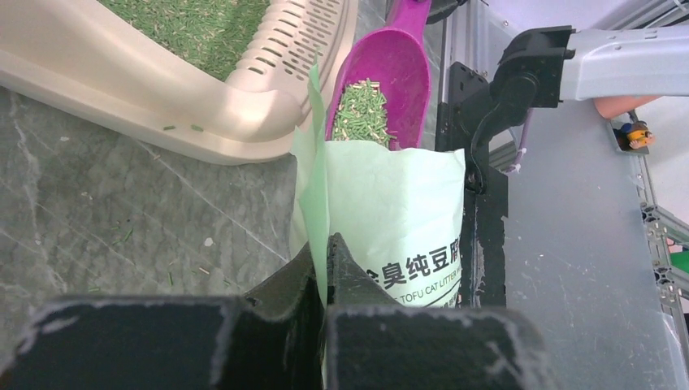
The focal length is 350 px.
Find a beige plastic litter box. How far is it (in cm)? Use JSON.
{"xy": [80, 61], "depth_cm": 19.0}
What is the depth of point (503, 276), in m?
0.429
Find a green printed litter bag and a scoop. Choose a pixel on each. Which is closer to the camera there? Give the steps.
Green printed litter bag: at (379, 195), depth ≈ 17.0 cm
Scoop: at (386, 58), depth ≈ 22.3 cm
Comparison: 17.0 < 22.3
Closer to the camera: green printed litter bag
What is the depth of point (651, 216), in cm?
65.9
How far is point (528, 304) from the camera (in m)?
0.437
